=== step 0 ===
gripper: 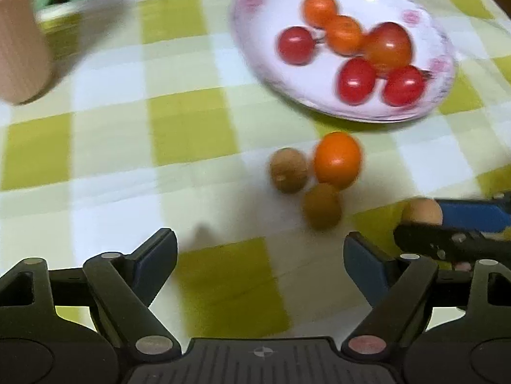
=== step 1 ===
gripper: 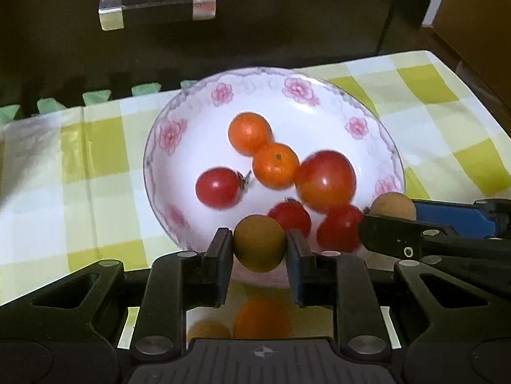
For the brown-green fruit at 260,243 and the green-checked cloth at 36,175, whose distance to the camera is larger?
The green-checked cloth.
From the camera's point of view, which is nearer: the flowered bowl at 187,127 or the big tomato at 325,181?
The big tomato.
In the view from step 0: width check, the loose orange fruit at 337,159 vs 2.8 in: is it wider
No.
